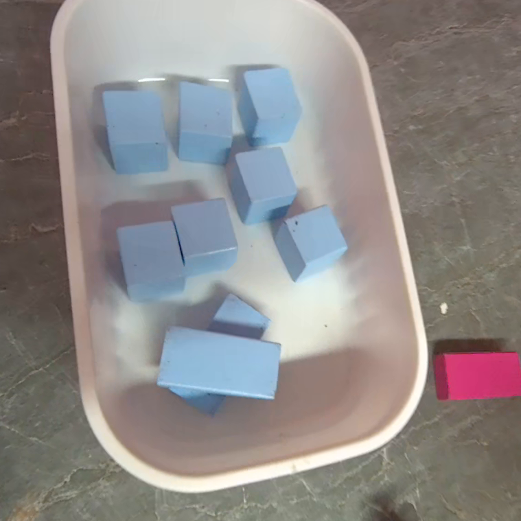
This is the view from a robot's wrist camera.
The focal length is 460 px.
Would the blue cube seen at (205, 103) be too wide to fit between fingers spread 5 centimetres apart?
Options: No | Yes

No

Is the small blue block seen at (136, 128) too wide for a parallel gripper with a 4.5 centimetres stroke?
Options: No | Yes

No

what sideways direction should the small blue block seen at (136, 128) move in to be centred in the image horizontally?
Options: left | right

right

